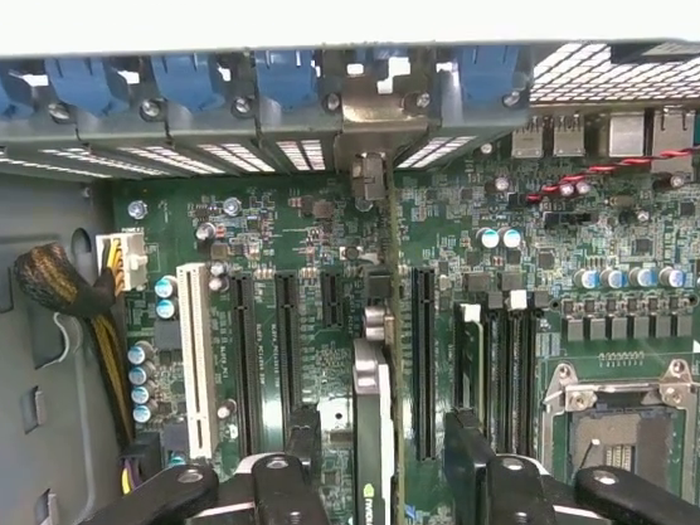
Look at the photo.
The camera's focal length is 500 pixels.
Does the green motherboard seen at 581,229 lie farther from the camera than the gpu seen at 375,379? yes
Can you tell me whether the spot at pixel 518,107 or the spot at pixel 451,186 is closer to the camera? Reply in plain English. Looks like the spot at pixel 518,107.
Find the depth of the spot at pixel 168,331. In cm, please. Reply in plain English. Its depth is about 22 centimeters.
